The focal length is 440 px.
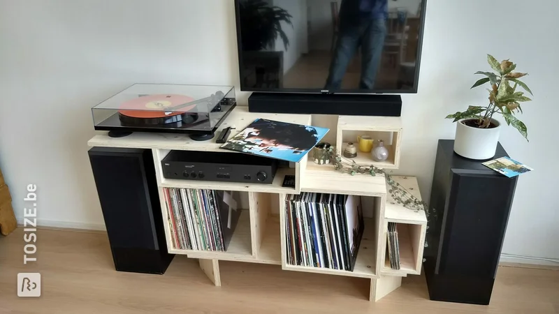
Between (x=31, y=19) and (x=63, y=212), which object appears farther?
(x=63, y=212)

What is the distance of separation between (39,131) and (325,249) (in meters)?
1.47

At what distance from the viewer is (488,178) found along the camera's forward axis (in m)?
1.50

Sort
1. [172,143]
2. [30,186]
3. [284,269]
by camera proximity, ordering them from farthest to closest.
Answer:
[30,186] → [284,269] → [172,143]

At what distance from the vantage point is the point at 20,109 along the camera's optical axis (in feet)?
6.82

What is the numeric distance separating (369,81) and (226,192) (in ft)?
2.38

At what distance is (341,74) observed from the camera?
5.54 ft

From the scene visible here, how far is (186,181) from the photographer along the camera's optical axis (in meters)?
1.65

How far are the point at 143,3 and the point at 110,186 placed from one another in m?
0.75

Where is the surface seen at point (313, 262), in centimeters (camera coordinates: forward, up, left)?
(173, -41, -13)

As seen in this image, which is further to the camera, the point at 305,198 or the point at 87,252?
the point at 87,252

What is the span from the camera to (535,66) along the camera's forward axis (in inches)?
64.1

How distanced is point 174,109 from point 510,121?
1.17 m

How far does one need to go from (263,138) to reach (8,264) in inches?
56.4

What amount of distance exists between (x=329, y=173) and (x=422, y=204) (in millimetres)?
372

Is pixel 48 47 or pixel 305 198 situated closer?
pixel 305 198

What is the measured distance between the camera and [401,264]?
5.59 feet

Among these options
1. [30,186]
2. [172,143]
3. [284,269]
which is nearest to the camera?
[172,143]

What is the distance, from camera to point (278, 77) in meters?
1.75

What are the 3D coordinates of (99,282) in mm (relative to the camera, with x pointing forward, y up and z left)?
(1940, -552, 792)

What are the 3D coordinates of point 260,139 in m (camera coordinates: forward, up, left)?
(1.54, 0.06, 0.06)

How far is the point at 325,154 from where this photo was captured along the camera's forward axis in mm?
1701

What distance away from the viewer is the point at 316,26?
1625 mm
